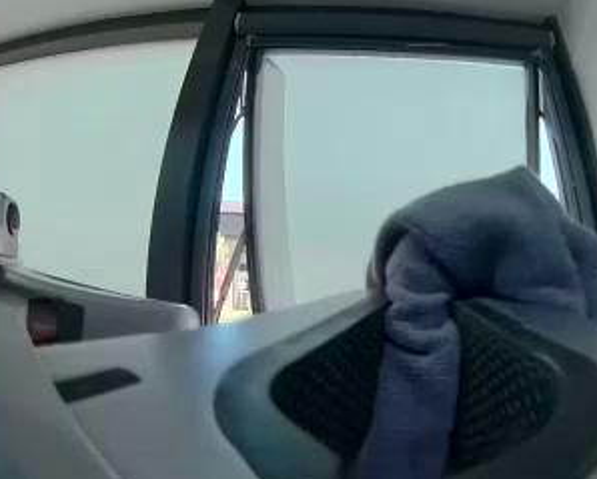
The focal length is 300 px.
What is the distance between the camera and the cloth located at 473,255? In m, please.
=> It's 0.086 m away.
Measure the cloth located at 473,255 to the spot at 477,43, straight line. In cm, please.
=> Roughly 74.2 cm in a straight line.
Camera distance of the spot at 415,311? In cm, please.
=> It's 9.6 cm away.
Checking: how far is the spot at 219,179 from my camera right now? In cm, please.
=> I'd estimate 66.8 cm.
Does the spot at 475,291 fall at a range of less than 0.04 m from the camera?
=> Nope
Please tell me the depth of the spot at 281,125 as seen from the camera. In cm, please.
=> Roughly 79.6 cm from the viewpoint.
